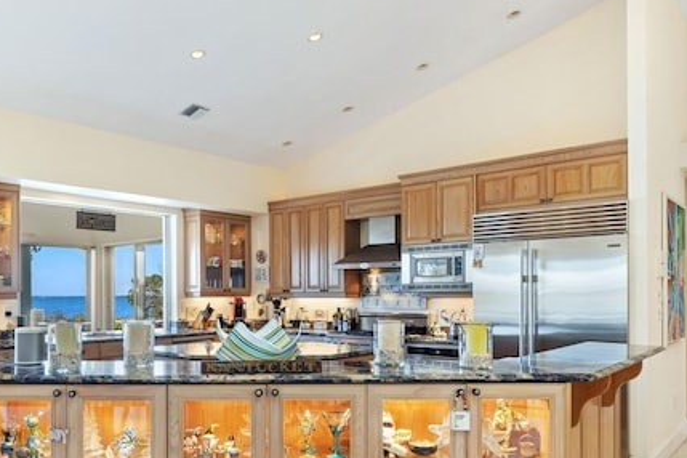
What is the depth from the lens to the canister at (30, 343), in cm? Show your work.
Edge pixels: (30, 326), (30, 364)
Physical size across the line of sight ≈ 16.7 cm
Size in the image = 364 - 326 = 38 px
Focal length ≈ 590 px
Distance from the camera = focal length × physical size / size in the image = 590 × 16.7 / 38 = 259.3 cm
